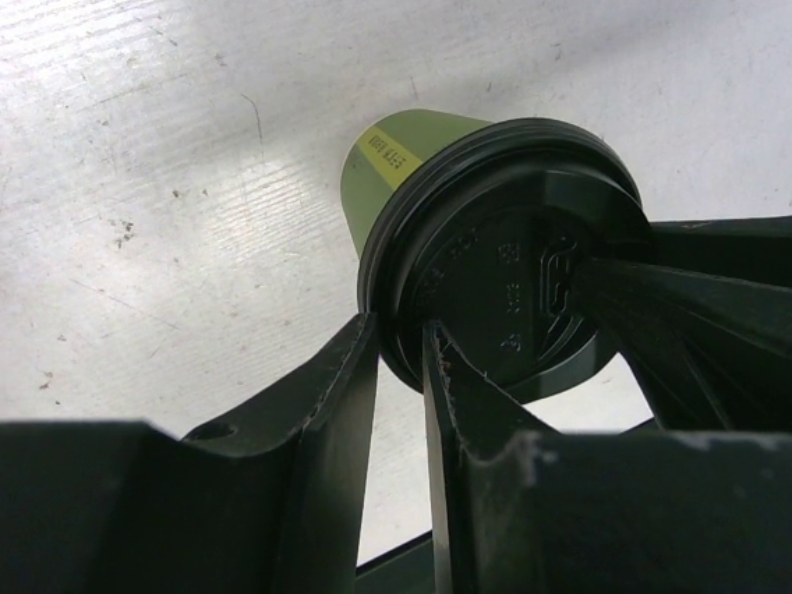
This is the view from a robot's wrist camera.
From the hand's current position, the black lid is to the right.
Ignoring sideways offset, the black lid is ahead of the fingertips along the tool axis by 0.014 meters.
